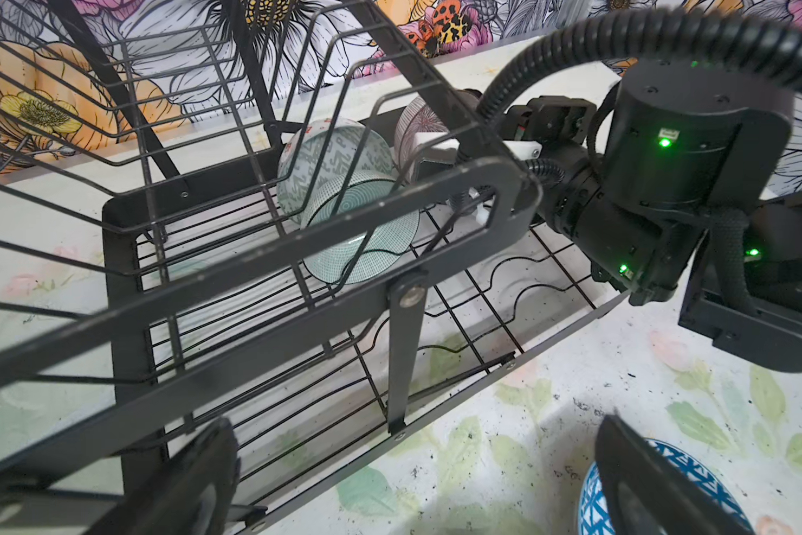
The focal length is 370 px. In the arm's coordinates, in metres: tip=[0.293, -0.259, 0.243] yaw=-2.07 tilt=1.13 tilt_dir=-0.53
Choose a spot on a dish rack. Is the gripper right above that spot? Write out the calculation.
Dish rack: at (280, 330)
Where the gripper would land: (394, 506)
Offset right in the picture ~ -0.033 m
Offset up in the picture ~ 0.019 m
Picture right, in the arm's axes = (cos(yaw), sin(yaw)) = (cos(-2.07), sin(-2.07)) = (-0.479, -0.878)
Picture up, in the arm's axes = (-sin(yaw), cos(yaw)) = (0.878, -0.479)
Move = offset right * picture right + offset up * picture up = -0.033 * (-0.479, -0.878) + 0.019 * (0.878, -0.479) = (0.032, 0.020) m
New position = tip + move = (0.293, -0.259) + (0.032, 0.020) = (0.325, -0.239) m
Length of the move = sqrt(0.032**2 + 0.020**2) = 0.038 m
Lined up (within 0.02 m)? 0.038 >= 0.02, so no
